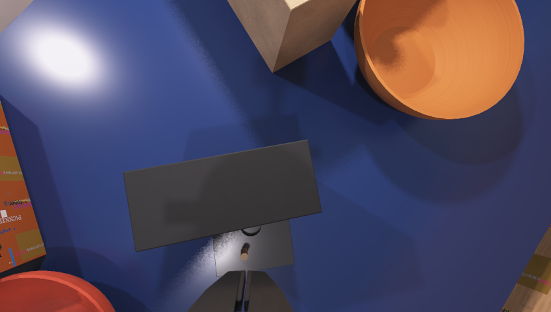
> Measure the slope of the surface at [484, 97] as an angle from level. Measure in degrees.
~75°
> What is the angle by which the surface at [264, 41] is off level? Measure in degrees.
~90°
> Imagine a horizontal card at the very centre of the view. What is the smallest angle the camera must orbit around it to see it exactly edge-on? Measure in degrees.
~82°
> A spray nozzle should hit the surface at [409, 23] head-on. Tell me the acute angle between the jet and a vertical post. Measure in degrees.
~40°
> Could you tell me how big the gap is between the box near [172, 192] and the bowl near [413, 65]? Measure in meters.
~0.13 m
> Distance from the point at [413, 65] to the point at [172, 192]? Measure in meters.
~0.38 m
